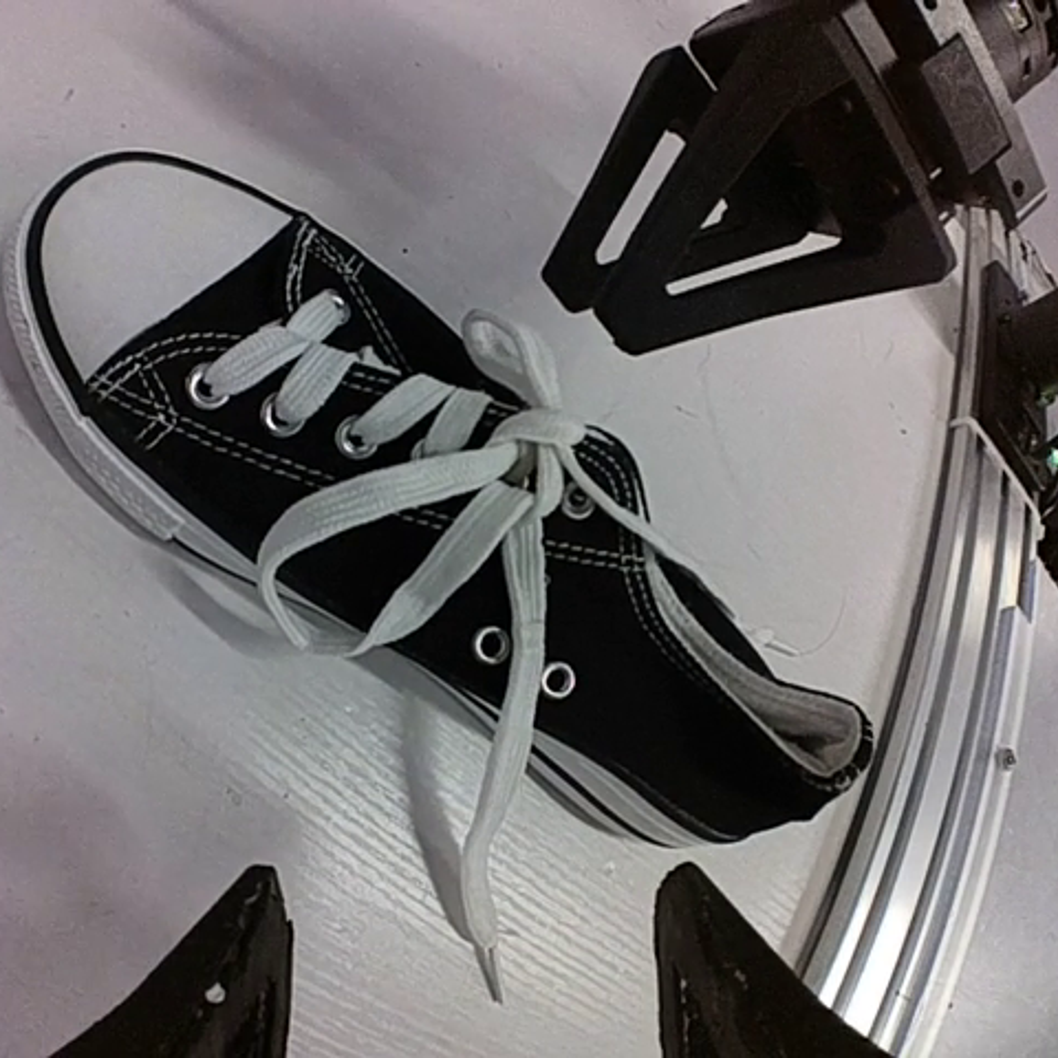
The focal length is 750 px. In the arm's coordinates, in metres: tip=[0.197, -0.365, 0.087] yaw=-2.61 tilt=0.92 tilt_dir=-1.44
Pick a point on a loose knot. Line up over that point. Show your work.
Loose knot: pixel (532, 448)
Where the gripper would land: (322, 852)
Gap right in the image ≈ 0.026 m
Gap up in the image ≈ 0.086 m
Image right, in the arm's axes = (cos(yaw), sin(yaw)) = (cos(-2.61), sin(-2.61)) = (-0.862, -0.507)
Image up, in the arm's axes = (-sin(yaw), cos(yaw)) = (0.507, -0.862)
Move = gap right · image right + gap up · image up = 0.026 · (-0.862, -0.507) + 0.086 · (0.507, -0.862) = (0.021, -0.087) m
New position = tip + move = (0.197, -0.365) + (0.021, -0.087) = (0.218, -0.452) m
Length of the move = √(0.021² + (-0.087)²) = 0.089 m
Already lined up (within 0.02 m)? 0.089 ≥ 0.02, so no
